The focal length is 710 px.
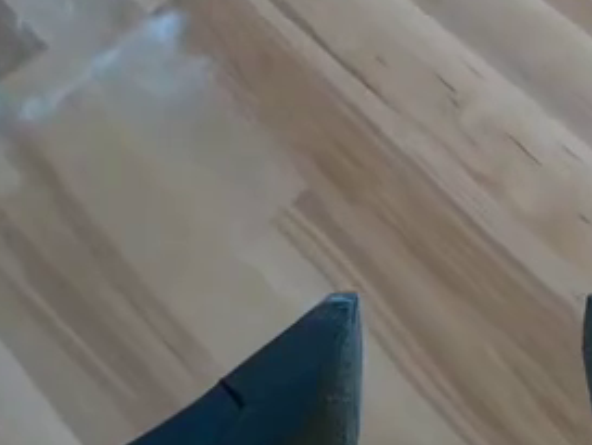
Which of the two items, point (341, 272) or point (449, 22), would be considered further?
point (449, 22)

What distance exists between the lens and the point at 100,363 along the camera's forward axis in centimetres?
28.2

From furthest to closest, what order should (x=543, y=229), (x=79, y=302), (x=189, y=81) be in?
(x=189, y=81) → (x=79, y=302) → (x=543, y=229)

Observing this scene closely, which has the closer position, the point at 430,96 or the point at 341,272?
the point at 341,272

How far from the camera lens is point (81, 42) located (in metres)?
0.337

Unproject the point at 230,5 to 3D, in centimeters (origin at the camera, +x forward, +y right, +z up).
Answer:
(33.2, -2.9, 10.1)

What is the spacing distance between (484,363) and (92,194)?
17.4 centimetres

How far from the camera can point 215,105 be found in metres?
0.314

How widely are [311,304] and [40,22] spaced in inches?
7.37

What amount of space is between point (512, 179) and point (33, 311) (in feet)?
0.646

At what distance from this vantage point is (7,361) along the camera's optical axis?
0.289 m

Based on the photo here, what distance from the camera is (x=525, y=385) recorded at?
252 millimetres

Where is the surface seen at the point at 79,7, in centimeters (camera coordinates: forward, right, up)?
(34.4, -9.9, 10.0)

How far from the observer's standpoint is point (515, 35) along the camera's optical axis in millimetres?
304

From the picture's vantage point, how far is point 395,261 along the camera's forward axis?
0.277 m

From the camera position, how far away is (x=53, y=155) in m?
0.318

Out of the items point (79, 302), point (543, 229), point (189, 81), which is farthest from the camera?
point (189, 81)

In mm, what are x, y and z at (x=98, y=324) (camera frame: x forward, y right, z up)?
(288, -74, -39)

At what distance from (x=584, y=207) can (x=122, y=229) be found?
18.8cm

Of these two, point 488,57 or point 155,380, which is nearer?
point 155,380

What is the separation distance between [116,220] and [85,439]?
0.085 m

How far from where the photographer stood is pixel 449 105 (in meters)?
0.297

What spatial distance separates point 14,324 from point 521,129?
21.7 centimetres
